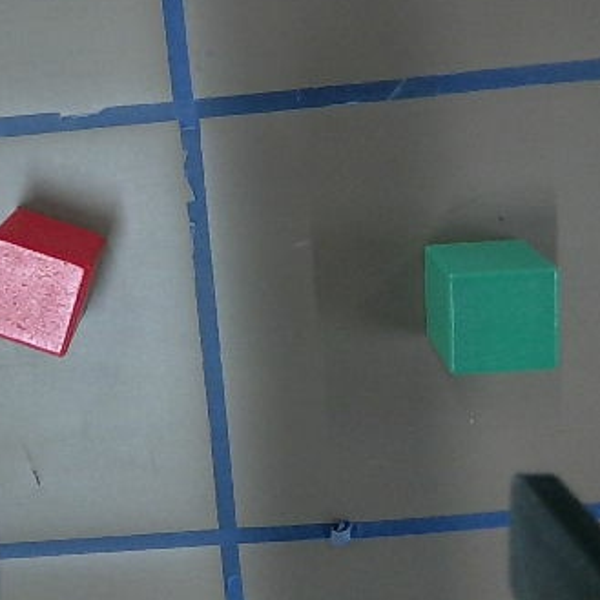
[request] With respect to the gripper, is the red block at (39, 263) located on the left or on the right?
[reply] To bring the tool in line with the red block at (39, 263), nudge it left.
[request] Distance the end effector must still advance to draw level with the red block at (39, 263)? (in inches)
[reply] To be level with the red block at (39, 263), the gripper must still advance 8.7 in.
